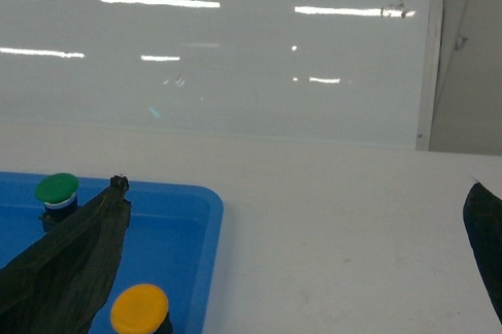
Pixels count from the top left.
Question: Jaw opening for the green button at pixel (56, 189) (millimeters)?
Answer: It measures about 37 mm.

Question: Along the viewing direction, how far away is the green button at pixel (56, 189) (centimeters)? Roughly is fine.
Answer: 38 cm.

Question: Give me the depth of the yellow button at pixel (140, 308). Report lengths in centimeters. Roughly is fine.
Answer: Looks like 28 cm.

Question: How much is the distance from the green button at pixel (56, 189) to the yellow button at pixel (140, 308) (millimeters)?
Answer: roughly 158 mm

